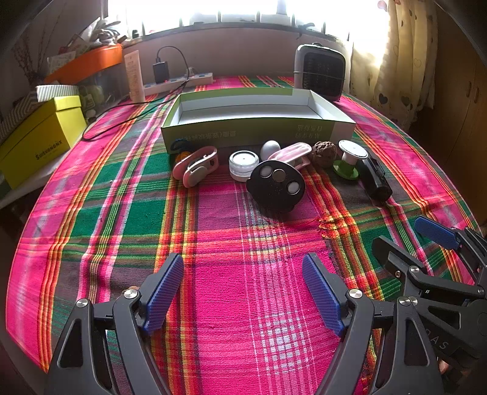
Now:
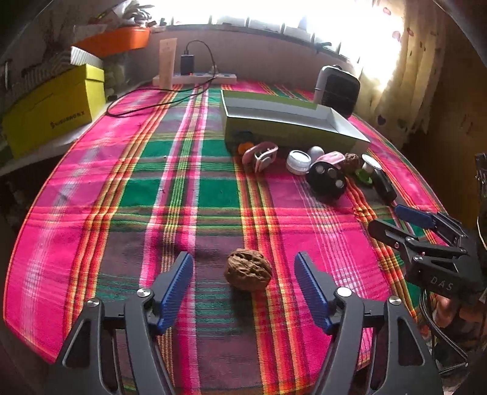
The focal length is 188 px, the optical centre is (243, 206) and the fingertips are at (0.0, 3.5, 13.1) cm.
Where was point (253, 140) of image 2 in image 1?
[190, 148]
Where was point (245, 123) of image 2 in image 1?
[182, 130]
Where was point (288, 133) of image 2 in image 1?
[236, 131]
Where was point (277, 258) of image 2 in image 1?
[184, 297]
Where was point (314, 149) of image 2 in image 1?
[267, 145]
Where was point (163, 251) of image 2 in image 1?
[90, 280]
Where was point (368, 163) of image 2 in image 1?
[348, 152]
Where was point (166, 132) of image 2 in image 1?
[121, 152]
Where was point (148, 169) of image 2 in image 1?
[96, 196]
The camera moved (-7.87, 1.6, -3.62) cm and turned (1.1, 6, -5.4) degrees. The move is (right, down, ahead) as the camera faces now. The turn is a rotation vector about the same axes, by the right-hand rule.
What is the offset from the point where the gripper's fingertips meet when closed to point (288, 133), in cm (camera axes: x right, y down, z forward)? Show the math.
Same point in image 1: (236, 131)
Lens distortion: small
Without the rotation = (236, 131) rotated by (-1.1, -6, 5.4) degrees = (223, 133)
Disparity in x = 223 - 288 = -65 px
Pixels from centre = 223 - 243 = -20 px
Depth = (focal length · move right - pixels from centre · move ahead) / disparity = (188 · (-7.87) - (-20) · (-3.62)) / (-65) = (-1479.56 - 72.4) / (-65) = -1551.96 / (-65) = 23.9 cm
Right of the camera ≈ 6.1 cm
Down from the camera ≈ -10.0 cm
Offset = (right, down, depth) - fingertips = (6.1, -10.0, 23.9) - (0.0, 3.5, 13.1) = (6.1, -13.5, 10.8) cm
If I closed now, would that point be between the fingertips? no
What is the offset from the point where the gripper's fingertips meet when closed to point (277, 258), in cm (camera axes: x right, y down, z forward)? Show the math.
Same point in image 1: (184, 297)
Lens distortion: large, but it has little effect on this depth
Without the rotation = (184, 297) rotated by (-1.1, -6, 5.4) degrees = (152, 298)
Disparity in x = 152 - 277 = -125 px
Pixels from centre = 152 - 243 = -91 px
Depth = (focal length · move right - pixels from centre · move ahead) / disparity = (188 · (-7.87) - (-91) · (-3.62)) / (-125) = (-1479.56 - 329.42) / (-125) = -1808.98 / (-125) = 14.5 cm
Right of the camera ≈ 2.8 cm
Down from the camera ≈ 4.2 cm
Offset = (right, down, depth) - fingertips = (2.8, 4.2, 14.5) - (0.0, 3.5, 13.1) = (2.8, 0.7, 1.4) cm
If I closed now, would that point be between the fingertips? maybe
